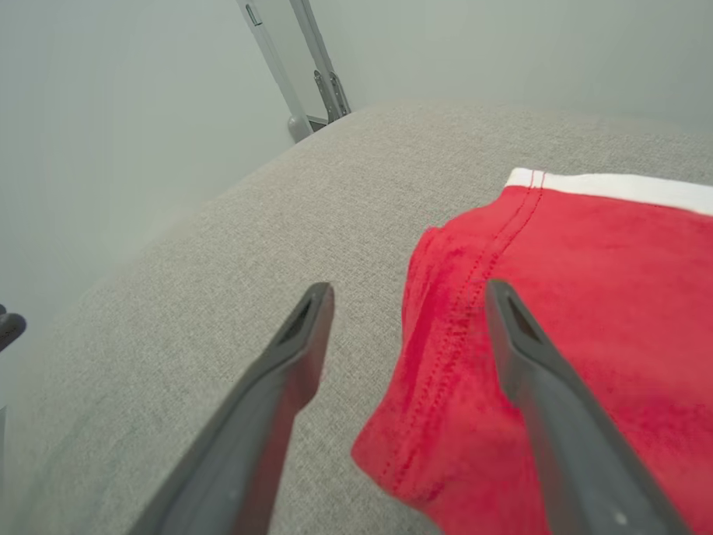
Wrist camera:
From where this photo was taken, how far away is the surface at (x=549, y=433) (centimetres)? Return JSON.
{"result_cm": 6.5}
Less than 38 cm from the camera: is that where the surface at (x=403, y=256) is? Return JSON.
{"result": true}
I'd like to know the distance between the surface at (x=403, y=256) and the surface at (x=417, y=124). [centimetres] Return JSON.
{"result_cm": 19.5}
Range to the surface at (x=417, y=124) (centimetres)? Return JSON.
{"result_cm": 37.0}
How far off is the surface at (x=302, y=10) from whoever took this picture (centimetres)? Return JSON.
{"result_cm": 97.1}
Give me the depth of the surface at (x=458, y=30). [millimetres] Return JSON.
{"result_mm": 668}
